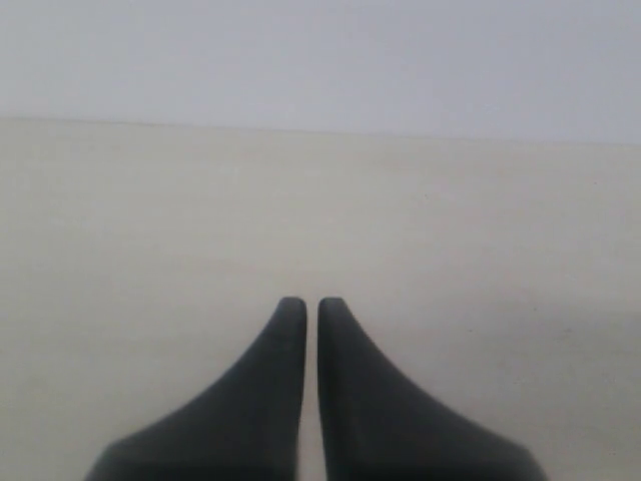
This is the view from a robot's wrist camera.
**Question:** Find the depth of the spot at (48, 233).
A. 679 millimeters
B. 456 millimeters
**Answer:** B.

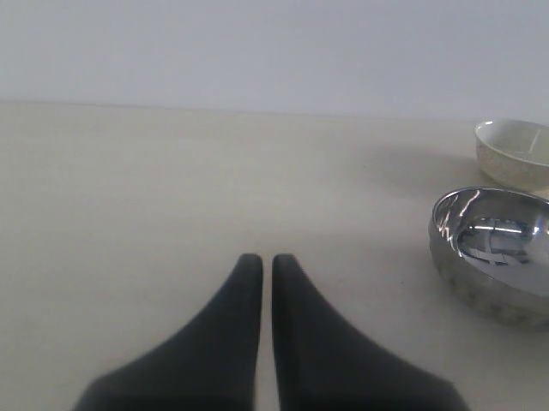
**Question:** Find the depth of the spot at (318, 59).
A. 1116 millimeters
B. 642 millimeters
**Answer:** B.

